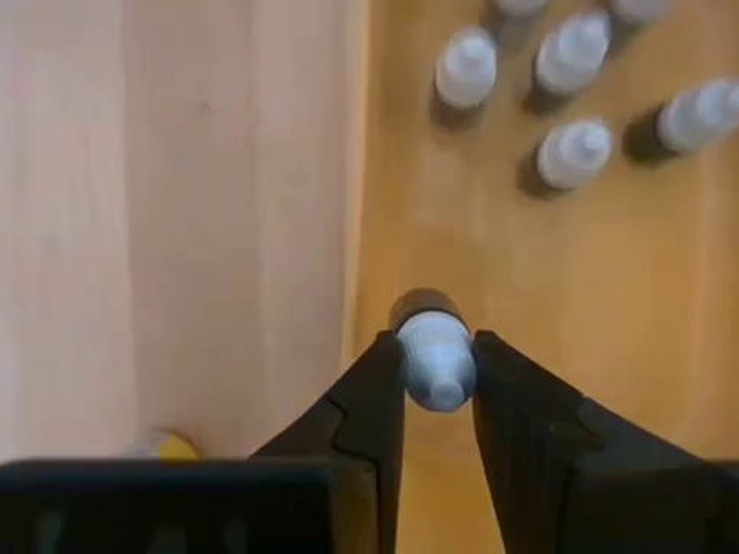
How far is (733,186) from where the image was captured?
167mm

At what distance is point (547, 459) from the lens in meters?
0.062

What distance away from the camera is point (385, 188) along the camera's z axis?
17.7 centimetres

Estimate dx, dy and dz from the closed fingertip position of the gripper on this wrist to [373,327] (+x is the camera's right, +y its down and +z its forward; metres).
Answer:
(-0.011, 0.000, 0.069)

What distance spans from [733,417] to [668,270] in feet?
0.176

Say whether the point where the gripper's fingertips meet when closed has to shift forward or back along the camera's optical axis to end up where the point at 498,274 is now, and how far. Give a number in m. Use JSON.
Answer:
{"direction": "forward", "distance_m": 0.066}

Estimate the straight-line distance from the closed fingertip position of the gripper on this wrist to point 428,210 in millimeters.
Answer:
79

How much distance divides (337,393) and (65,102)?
0.174 meters

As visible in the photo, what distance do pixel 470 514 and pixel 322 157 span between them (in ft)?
0.421

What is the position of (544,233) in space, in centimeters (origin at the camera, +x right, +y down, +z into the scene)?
(6.1, -1.5, 17.3)

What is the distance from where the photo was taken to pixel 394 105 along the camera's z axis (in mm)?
176

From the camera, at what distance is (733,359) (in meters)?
0.166

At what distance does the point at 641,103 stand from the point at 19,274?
23.4 cm

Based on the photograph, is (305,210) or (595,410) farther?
(305,210)

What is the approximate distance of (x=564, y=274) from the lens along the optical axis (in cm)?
17.3

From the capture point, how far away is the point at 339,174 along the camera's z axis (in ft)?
0.589

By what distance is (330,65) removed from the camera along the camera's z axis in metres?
0.178

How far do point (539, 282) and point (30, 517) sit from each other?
0.531 feet

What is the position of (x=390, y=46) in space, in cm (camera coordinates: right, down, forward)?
(0.7, -8.2, 17.5)

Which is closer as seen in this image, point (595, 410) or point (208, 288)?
point (595, 410)

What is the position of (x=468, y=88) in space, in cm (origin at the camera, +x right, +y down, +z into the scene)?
(2.8, -5.4, 14.1)

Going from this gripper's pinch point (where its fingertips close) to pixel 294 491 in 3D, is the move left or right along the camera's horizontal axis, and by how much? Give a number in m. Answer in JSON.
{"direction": "left", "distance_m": 0.019}

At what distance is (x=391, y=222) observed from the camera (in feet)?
0.580

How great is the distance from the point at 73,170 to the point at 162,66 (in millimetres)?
51
